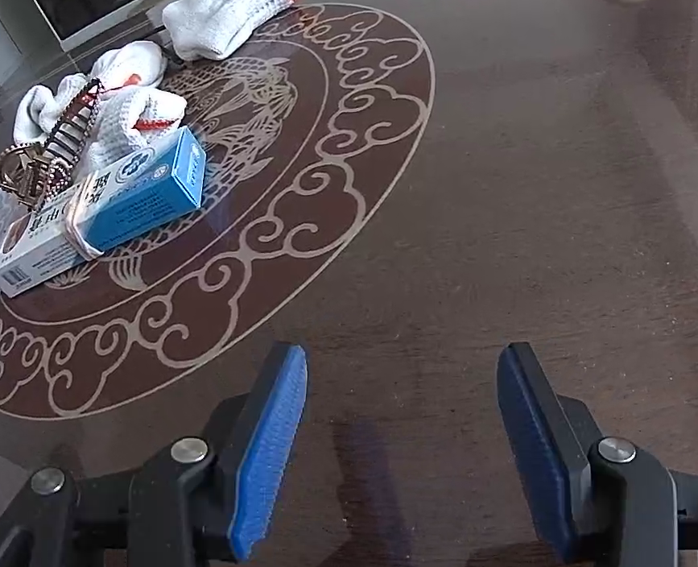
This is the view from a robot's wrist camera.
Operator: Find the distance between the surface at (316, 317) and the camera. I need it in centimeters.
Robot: I'd say 16.4 centimeters.
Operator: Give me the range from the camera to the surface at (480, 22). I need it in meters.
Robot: About 0.243 meters.
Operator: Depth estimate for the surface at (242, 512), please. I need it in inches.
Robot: It's roughly 2.9 inches from the lens.
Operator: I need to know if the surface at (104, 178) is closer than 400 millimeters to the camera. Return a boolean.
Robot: true
